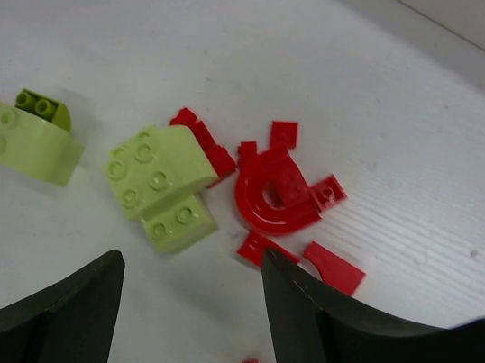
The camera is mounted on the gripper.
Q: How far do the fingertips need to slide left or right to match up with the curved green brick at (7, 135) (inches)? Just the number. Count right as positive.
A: -4.0
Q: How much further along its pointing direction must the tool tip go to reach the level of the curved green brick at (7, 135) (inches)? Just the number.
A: 2.9
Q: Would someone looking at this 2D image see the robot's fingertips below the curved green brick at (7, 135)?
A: yes
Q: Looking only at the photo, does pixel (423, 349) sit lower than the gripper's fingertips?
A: yes
